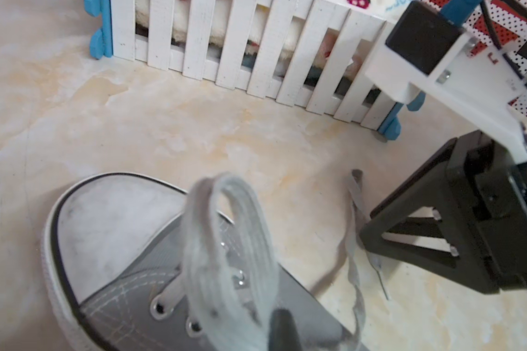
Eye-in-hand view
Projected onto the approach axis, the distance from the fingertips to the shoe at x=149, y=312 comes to 0.024 m.
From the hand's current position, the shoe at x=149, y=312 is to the left.
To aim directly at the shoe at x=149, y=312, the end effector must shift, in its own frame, down.
